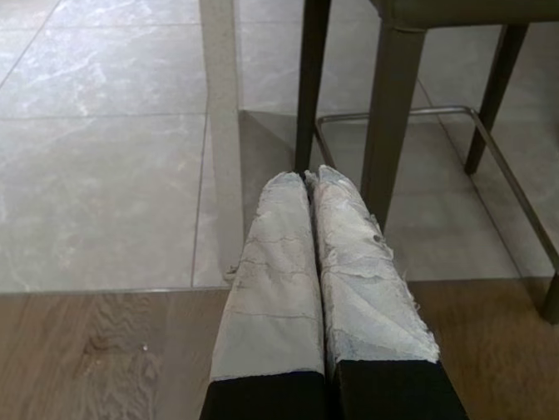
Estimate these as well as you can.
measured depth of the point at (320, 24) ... 0.95 m.
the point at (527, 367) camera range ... 0.87 m.
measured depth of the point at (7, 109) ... 1.43 m.
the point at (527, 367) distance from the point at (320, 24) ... 0.66 m.
